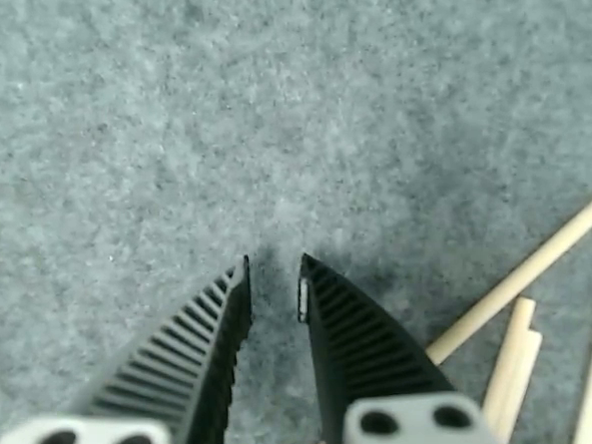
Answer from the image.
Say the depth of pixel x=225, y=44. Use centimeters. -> Close to 13.6 cm.
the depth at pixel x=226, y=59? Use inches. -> It's roughly 5.4 in from the lens.
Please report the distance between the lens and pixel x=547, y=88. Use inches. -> Estimated at 5.8 in.
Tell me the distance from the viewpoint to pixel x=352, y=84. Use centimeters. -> Around 14.2 cm.
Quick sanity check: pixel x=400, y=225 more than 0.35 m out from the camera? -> no
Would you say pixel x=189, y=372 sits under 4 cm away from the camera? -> no
